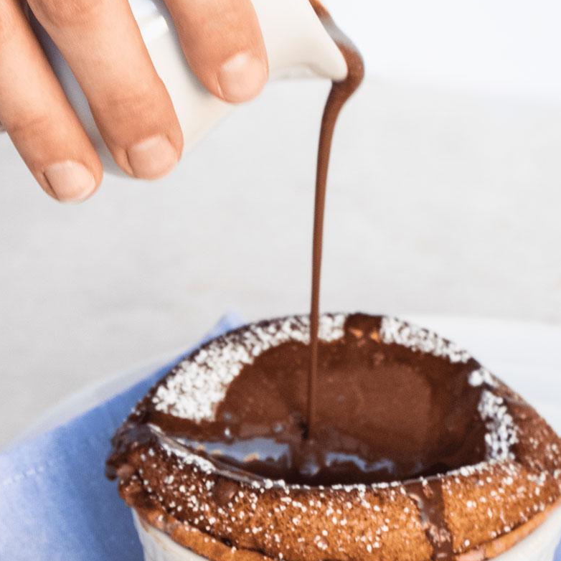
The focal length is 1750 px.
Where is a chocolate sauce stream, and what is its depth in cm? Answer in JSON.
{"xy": [321, 183], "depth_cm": 38.5}
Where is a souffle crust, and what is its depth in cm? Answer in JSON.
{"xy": [354, 467], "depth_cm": 39.1}
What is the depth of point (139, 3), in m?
0.315
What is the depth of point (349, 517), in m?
0.353
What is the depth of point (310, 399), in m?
0.396
